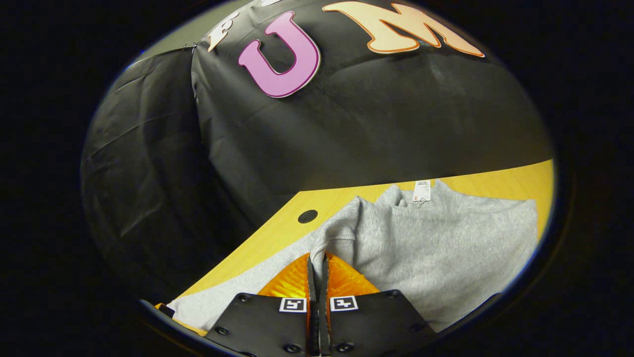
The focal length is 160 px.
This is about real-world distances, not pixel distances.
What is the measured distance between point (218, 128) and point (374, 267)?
77.5 cm

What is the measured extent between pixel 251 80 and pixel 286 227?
526mm

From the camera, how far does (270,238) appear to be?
0.39 meters

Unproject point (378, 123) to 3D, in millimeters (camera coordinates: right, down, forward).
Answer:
(139, -154, 324)

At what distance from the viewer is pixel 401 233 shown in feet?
0.64

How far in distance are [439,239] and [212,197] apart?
864 millimetres

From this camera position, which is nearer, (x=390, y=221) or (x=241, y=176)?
(x=390, y=221)

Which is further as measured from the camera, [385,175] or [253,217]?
[253,217]

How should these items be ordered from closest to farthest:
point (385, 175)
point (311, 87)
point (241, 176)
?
point (311, 87) < point (385, 175) < point (241, 176)

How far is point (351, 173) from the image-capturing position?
1.469ft

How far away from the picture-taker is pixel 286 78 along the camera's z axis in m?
0.33

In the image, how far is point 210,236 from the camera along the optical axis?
2.032 ft

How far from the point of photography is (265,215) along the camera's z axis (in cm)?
77.0

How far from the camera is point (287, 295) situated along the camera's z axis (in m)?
0.07

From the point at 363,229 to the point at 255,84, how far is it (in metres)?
0.52

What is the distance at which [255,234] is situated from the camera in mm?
438

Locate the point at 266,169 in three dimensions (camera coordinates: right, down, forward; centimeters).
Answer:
(-20.2, -5.9, 60.2)

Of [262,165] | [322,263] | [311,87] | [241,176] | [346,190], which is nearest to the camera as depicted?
[322,263]

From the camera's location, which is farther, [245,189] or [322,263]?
[245,189]

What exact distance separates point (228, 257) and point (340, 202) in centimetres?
37.6

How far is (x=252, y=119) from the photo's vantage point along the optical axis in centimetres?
47.2

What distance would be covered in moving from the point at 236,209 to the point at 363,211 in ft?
2.43

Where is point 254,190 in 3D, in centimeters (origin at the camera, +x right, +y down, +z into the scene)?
(-29.9, 4.0, 71.1)
